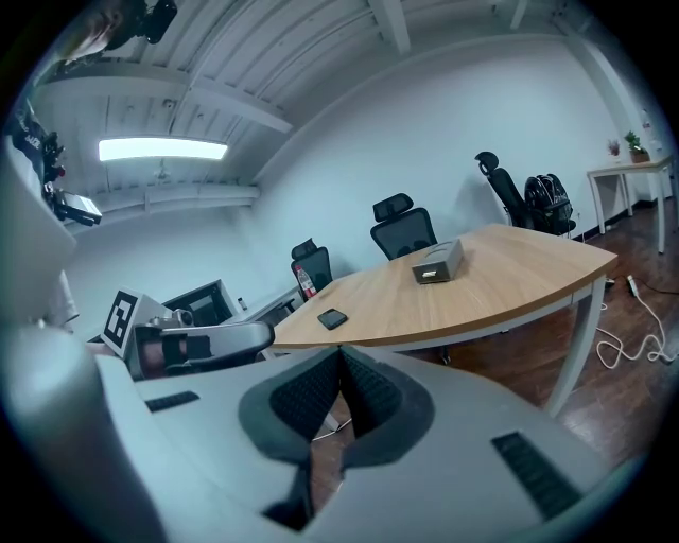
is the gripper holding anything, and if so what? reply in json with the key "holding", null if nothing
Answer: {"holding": null}
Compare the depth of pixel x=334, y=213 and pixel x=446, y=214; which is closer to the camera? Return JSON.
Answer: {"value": "pixel x=446, y=214"}
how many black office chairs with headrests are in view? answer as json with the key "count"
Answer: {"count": 3}
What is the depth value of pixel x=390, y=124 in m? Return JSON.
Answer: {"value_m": 1.37}
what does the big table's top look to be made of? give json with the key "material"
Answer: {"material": "wood"}
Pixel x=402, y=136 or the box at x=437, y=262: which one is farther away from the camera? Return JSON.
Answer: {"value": "pixel x=402, y=136"}
